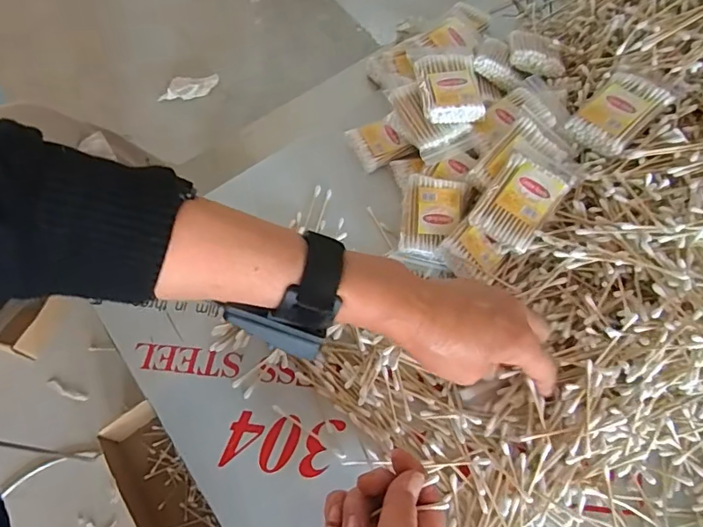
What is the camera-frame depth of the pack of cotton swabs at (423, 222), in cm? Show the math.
Edge pixels: (439, 178), (420, 267)
True size across the line of sight ≈ 8.4 cm
Size in the image = √((439 − 420)² + (267 − 178)²) = 91 px
Focal length ≈ 500 px
Distance = focal length × true size / size in the image = 500 × 8.4 / 91 = 46.2 cm
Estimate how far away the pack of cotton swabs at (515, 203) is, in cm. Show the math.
Edge pixels: (552, 164), (495, 243)
True size across the line of sight ≈ 8.6 cm
Size in the image = √((552 − 495)² + (243 − 164)²) = 97 px
Distance = focal length × true size / size in the image = 500 × 8.6 / 97 = 44.3 cm
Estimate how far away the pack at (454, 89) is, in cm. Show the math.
Edge pixels: (418, 87), (479, 87)
True size across the line of sight ≈ 5.8 cm
Size in the image = 479 − 418 = 61 px
Distance = focal length × true size / size in the image = 500 × 5.8 / 61 = 47.5 cm
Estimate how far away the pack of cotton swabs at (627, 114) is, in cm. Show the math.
Edge pixels: (584, 147), (652, 80)
True size across the line of sight ≈ 8.5 cm
Size in the image = √((652 − 584)² + (147 − 80)²) = 95 px
Distance = focal length × true size / size in the image = 500 × 8.5 / 95 = 44.7 cm
